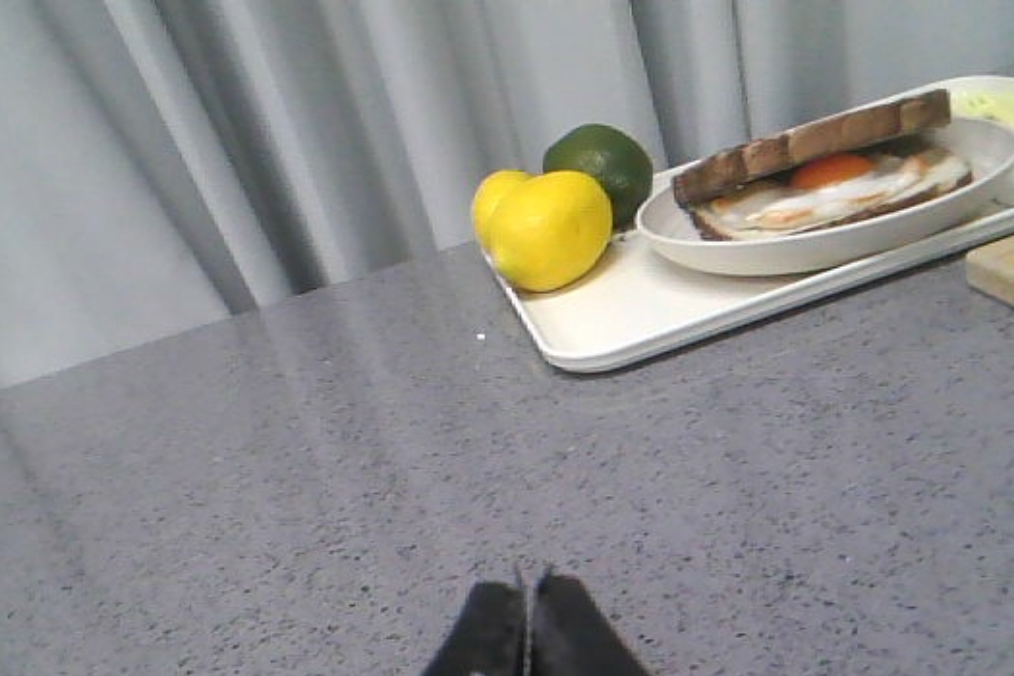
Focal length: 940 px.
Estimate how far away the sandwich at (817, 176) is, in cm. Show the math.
Physical size ~ 13.6 cm
Opposite edges: (689, 213), (934, 143)
Size in the image = sqrt((934 - 689)**2 + (213 - 143)**2) = 255 px
Distance = focal length * physical size / size in the image = 940 * 13.6 / 255 = 50.1 cm
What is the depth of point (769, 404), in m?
0.376
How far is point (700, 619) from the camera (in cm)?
27.8
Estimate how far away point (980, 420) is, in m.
0.326
